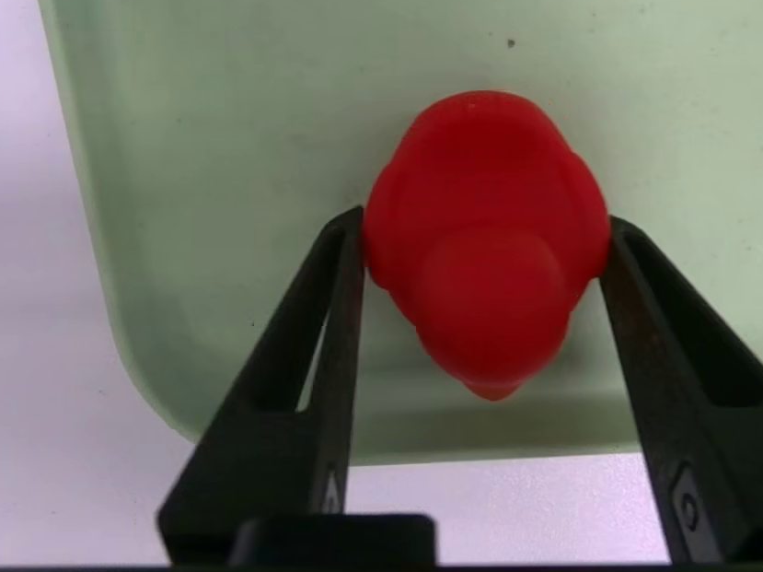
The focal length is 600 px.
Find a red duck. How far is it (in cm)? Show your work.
Position in the image: (491, 237)
Endpoints: (406, 130), (565, 334)
Apparent span = sqrt((565 - 406)**2 + (334 - 130)**2) = 259 px
Actual span ~ 5.0 cm
Depth = focal length * actual span / apparent span = 600 * 5.0 / 259 = 11.6 cm
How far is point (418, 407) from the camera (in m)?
0.137
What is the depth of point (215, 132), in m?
0.125
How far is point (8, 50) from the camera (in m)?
0.126
